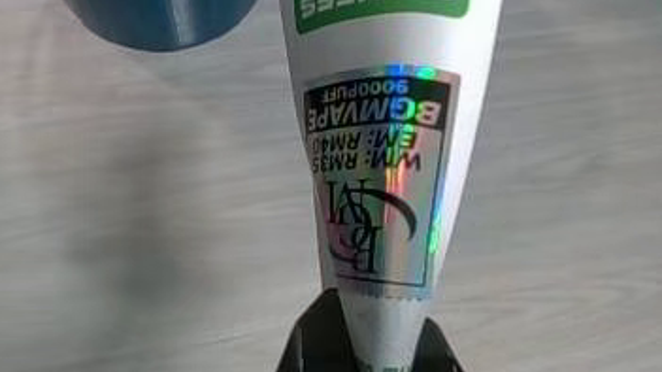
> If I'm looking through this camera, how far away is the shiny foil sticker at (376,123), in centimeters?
~7 cm
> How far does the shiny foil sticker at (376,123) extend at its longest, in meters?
~0.02 m
